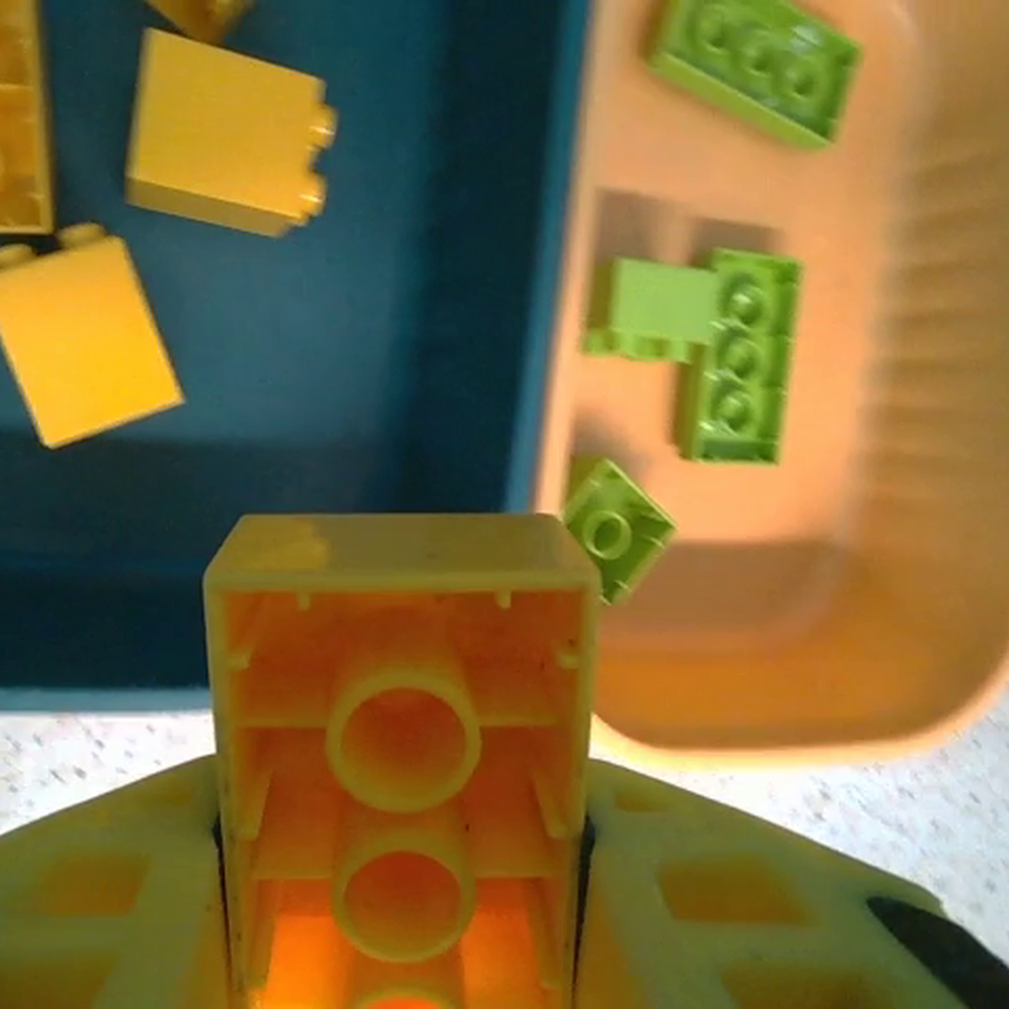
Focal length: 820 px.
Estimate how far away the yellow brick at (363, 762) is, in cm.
6.9
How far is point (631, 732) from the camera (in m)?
0.203
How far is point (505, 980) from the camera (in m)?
0.076
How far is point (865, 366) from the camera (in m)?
0.278
